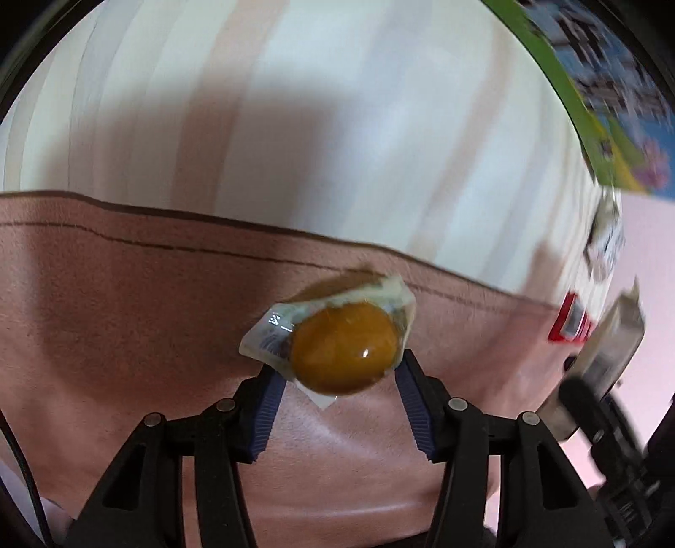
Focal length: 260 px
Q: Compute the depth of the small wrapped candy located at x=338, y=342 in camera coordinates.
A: 9.0cm
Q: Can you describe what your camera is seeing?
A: My black gripper's two fingers are around a shiny amber, rounded item in a clear wrapper, above a brownish-pink surface and a pale striped cloth, with a colourful package and other small items off to the right.
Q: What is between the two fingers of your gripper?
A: A shiny amber item in a clear wrapper.
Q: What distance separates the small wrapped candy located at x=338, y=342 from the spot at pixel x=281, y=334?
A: 2.8cm
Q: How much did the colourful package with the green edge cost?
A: I can't tell its price from the photo.
